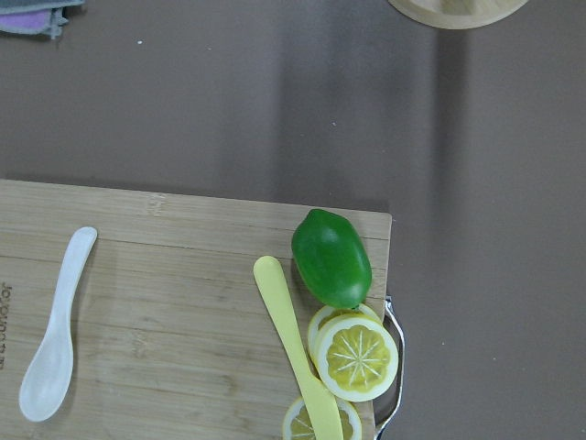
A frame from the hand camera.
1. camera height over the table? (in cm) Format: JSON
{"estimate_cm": 34.2}
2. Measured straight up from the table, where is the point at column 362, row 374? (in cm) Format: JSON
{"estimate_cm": 3.1}
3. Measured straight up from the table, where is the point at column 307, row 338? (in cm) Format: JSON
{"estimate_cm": 2.3}
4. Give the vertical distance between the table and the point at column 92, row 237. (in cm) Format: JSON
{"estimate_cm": 2.1}
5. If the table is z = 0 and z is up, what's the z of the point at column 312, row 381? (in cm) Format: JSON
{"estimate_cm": 2.4}
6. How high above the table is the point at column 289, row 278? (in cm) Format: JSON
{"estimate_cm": 1.6}
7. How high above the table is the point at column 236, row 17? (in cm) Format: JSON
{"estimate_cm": 0.0}
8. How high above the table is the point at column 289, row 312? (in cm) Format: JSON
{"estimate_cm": 2.2}
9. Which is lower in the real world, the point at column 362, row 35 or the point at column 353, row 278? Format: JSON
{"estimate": "point at column 362, row 35"}
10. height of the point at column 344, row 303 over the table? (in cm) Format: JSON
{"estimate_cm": 5.2}
